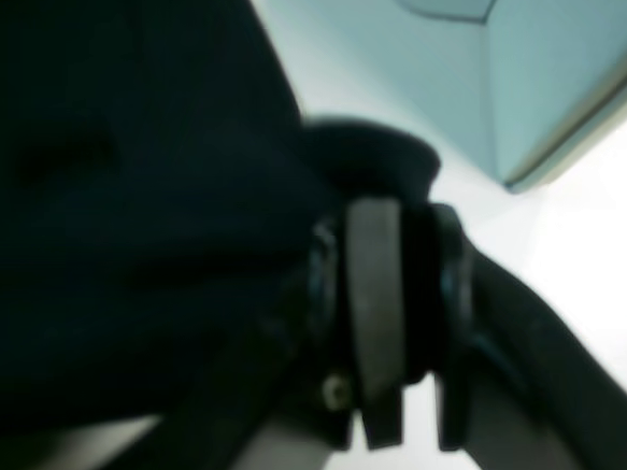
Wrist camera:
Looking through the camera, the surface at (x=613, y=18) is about 21.0 centimetres away.
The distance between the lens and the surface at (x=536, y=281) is 28.8 centimetres.
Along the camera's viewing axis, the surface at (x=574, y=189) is 30.5 centimetres out.
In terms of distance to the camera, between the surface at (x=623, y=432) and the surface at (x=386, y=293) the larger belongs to the surface at (x=386, y=293).
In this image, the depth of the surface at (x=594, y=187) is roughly 30.6 centimetres.
